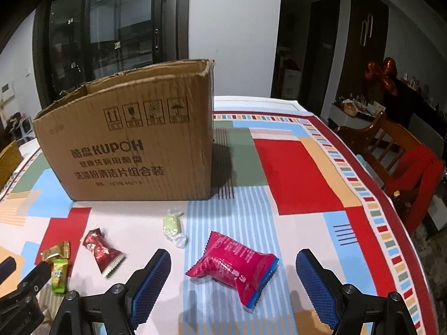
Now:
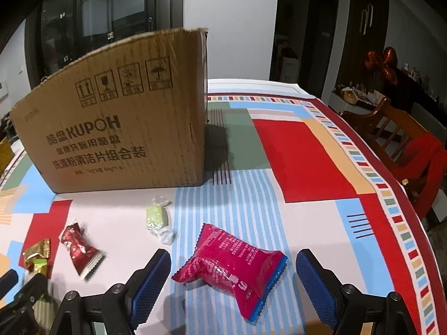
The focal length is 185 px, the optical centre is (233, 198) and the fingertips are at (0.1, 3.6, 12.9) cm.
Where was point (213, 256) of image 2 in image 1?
[220, 256]
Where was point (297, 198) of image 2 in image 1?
[289, 211]
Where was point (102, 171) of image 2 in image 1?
[122, 184]
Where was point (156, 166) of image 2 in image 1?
[171, 182]
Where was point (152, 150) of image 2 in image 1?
[169, 169]
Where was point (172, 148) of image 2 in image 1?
[186, 169]
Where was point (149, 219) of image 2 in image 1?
[166, 227]
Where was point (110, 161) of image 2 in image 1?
[131, 177]
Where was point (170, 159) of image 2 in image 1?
[184, 177]
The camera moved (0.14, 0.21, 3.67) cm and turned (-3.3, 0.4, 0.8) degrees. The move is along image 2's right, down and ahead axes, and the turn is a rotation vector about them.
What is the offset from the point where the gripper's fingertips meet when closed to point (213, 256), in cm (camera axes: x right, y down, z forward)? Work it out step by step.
Same point in image 1: (220, 256)
Lens distortion: small
Without the rotation = (220, 256) rotated by (3.3, -0.4, -0.8) degrees = (220, 245)
Parallax in y = 245 - 256 = -11 px
Pixels from centre = 245 - 198 = 47 px
Depth = (focal length * move down - pixels from centre * move ahead) / parallax = (185 * 0.21 - 47 * 3.67) / (-11) = (38.85 - 172.49) / (-11) = -133.64 / (-11) = 12.1 cm
Right of the camera ≈ -1.4 cm
Down from the camera ≈ 4.0 cm
Offset = (right, down, depth) - fingertips = (-1.4, 4.0, 12.1) - (0.1, 3.6, 12.9) = (-1.5, 0.4, -0.8) cm
Between the fingers? yes
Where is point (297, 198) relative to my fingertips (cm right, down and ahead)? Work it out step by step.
Same point in image 1: (289, 211)
Lens distortion: small
Without the rotation = (289, 211) rotated by (3.3, -0.4, -0.8) degrees = (288, 200)
Parallax in x = 288 - 297 = -9 px, too small to triangulate
Estimated depth ≈ 18.6 cm
Right of the camera ≈ 6.7 cm
Down from the camera ≈ -0.1 cm
Offset = (right, down, depth) - fingertips = (6.7, -0.1, 18.6) - (0.1, 3.6, 12.9) = (6.6, -3.7, 5.7) cm
Between the fingers? no
